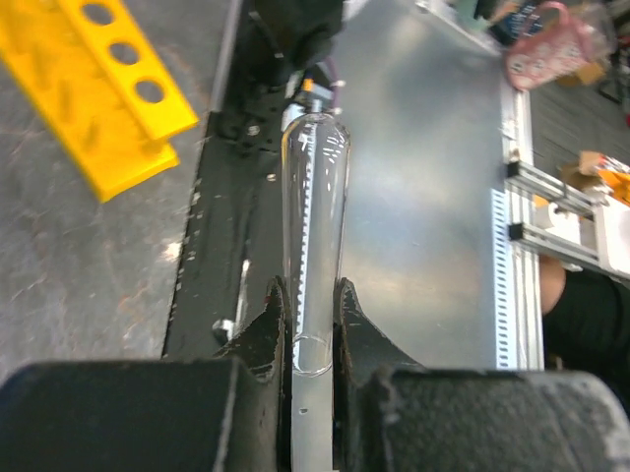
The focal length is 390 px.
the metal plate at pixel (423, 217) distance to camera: 541 mm
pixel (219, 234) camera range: 383 mm
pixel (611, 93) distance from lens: 3242 mm
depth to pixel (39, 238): 306 mm
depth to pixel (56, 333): 301 mm
